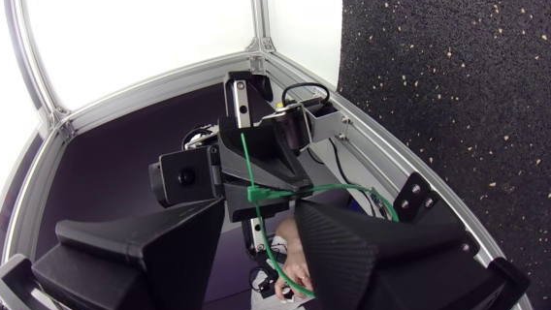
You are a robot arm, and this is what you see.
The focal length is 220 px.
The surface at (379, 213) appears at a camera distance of forty-one centimetres.
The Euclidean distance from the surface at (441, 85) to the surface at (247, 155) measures twenty-five centimetres.
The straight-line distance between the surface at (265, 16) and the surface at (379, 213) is sixty-two centimetres.
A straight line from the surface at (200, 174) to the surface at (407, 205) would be twenty-nine centimetres long.
